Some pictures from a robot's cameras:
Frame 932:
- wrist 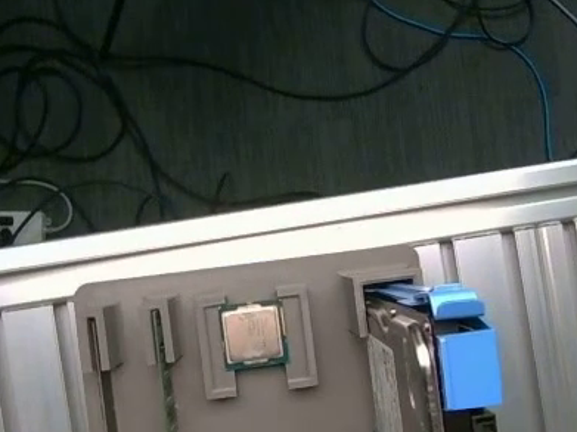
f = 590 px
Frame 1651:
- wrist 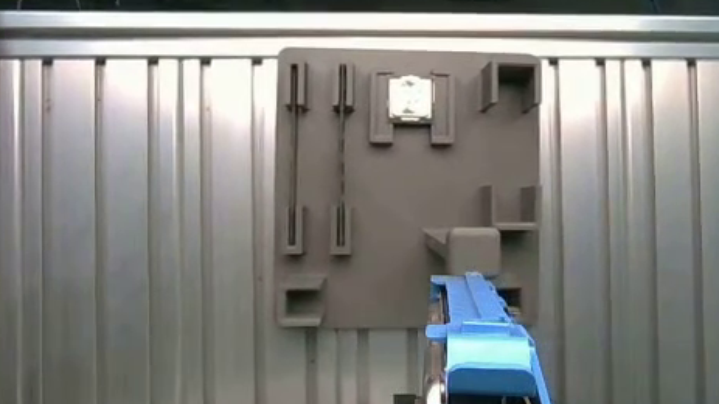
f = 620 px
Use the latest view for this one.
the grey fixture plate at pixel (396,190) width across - 19.9 centimetres
